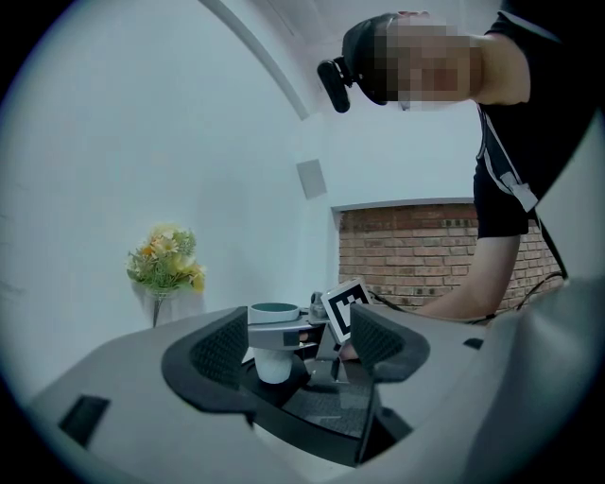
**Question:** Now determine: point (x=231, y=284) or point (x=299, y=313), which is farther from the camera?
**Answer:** Point (x=231, y=284)

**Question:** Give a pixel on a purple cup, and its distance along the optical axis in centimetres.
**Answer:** There isn't a purple cup in this view.

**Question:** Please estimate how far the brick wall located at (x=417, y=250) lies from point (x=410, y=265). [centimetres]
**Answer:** 10 centimetres

